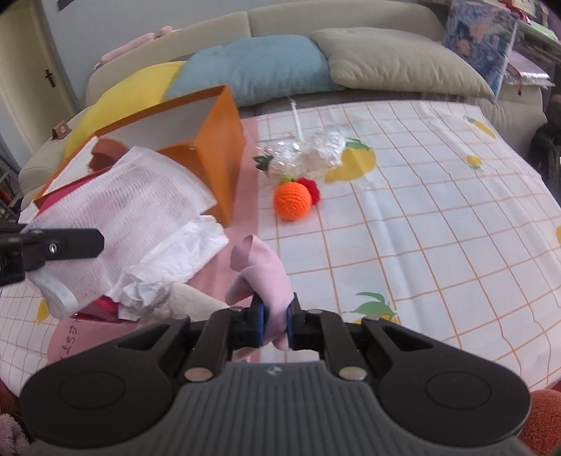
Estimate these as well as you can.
Q: Tell me the distance between the camera and the surface at 301,125. Round it.
A: 0.44 m
Q: what is distance of the surface at 373,165 to the camera
Round it.
A: 0.33 m
Q: Distance from camera to the surface at 245,85: does it exceed 0.31 m?
A: yes
Q: Work out how far the surface at 373,165 is from the surface at 261,195. Round it.
A: 0.16 m
Q: If you measured straight from the surface at 162,275 to the surface at 301,125 with a ruler, what would you get? Round it.
A: 0.35 m
